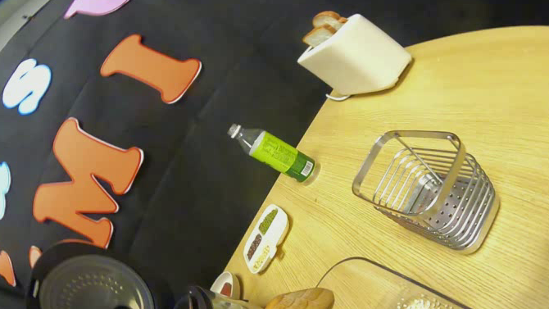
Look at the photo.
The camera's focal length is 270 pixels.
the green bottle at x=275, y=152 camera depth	52.0 cm
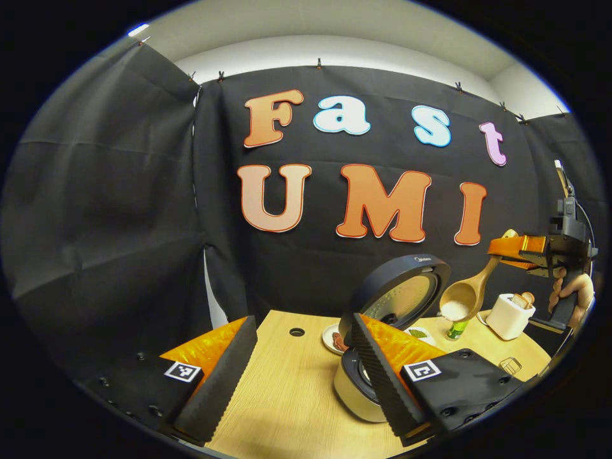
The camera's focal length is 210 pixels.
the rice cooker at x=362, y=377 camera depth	26.5 cm
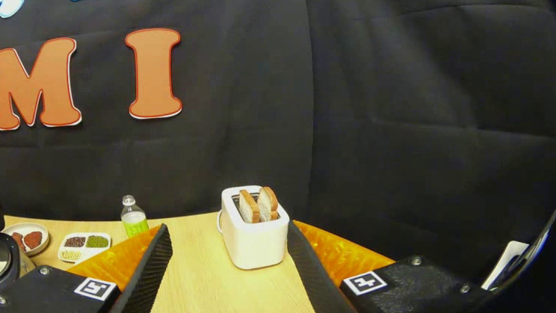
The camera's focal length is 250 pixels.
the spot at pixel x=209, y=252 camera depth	57.2 cm
